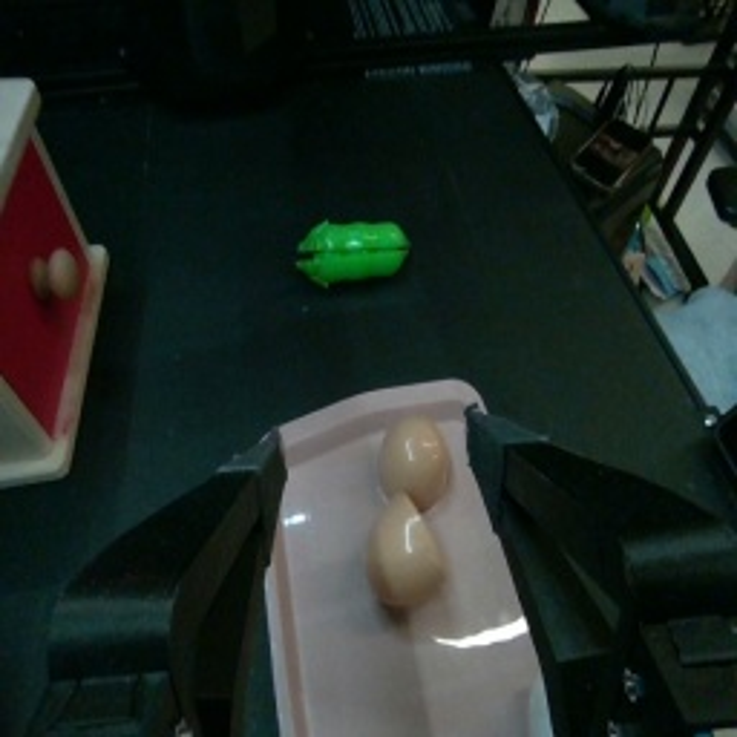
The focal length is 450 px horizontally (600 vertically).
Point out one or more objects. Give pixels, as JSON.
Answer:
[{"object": "pink board", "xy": [476, 649]}]

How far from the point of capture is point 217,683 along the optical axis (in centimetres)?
10.0

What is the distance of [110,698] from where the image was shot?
68mm

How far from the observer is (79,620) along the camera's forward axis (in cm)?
7.0

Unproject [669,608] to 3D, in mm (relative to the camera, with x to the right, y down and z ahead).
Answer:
(49, 29, 73)

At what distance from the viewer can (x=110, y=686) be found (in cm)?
6.9

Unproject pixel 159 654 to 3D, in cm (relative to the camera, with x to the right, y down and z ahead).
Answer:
(-3.2, 3.3, 6.9)

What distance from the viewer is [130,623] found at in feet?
0.227

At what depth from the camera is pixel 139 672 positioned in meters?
0.069

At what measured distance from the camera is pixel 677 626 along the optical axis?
0.239 feet

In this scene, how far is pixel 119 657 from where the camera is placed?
6.9 cm
